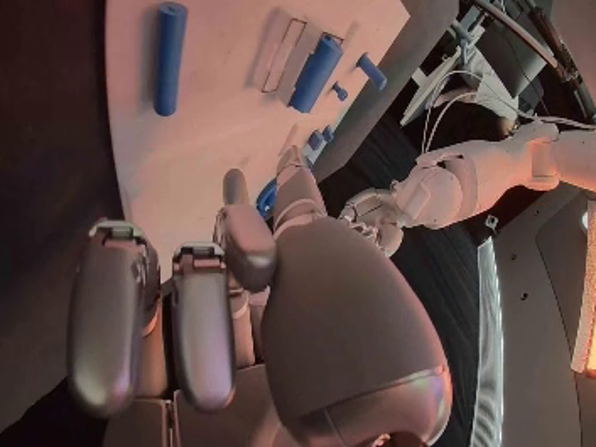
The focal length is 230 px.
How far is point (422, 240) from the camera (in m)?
1.650
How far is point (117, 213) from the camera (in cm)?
15.5
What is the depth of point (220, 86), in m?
0.150
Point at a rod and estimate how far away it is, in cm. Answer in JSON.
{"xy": [169, 54], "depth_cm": 8.9}
